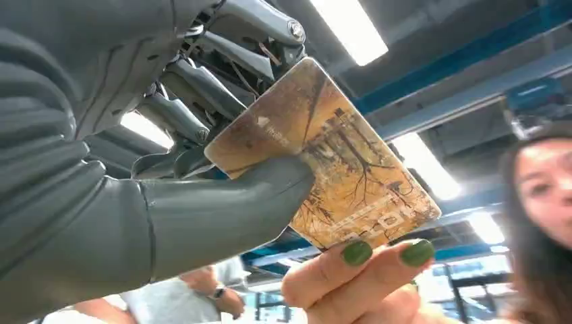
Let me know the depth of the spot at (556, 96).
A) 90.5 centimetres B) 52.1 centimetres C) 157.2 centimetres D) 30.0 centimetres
C) 157.2 centimetres

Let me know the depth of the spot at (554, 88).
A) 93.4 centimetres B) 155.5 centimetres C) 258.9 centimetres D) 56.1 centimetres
B) 155.5 centimetres

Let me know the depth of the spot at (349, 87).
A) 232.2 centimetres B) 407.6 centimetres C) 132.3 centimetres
A) 232.2 centimetres

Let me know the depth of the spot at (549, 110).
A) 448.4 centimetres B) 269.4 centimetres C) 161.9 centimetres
C) 161.9 centimetres

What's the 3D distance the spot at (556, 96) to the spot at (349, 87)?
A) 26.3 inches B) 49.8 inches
B) 49.8 inches

